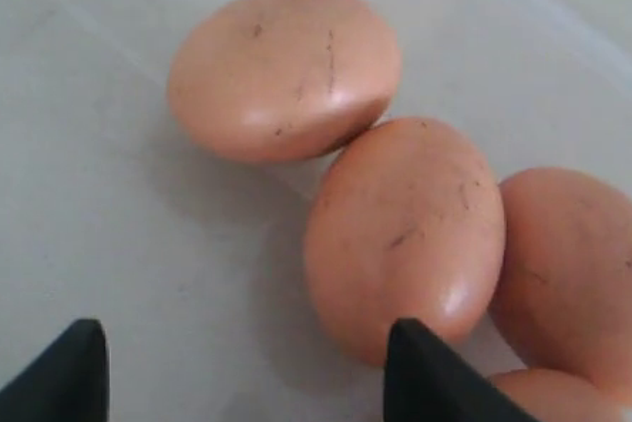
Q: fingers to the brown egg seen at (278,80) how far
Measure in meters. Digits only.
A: 0.064
